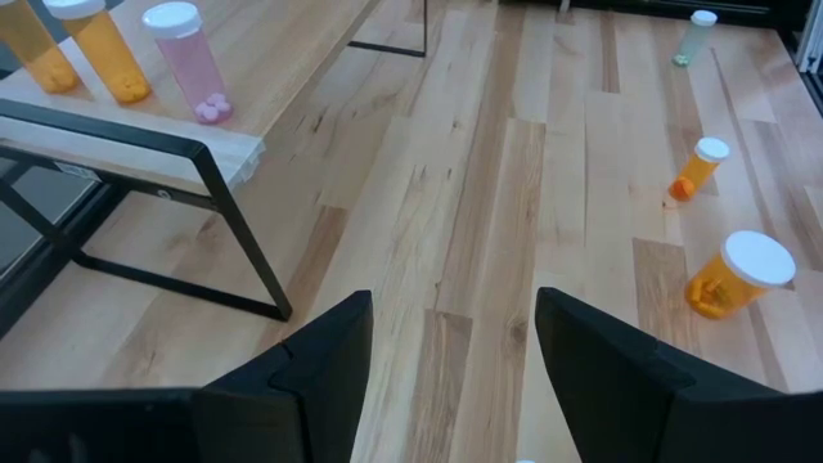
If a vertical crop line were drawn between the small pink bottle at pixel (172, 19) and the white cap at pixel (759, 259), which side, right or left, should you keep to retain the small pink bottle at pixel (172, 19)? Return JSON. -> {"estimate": "left"}
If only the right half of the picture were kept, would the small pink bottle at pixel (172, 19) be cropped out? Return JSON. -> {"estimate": "yes"}
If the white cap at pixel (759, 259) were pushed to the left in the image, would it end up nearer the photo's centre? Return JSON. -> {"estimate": "yes"}
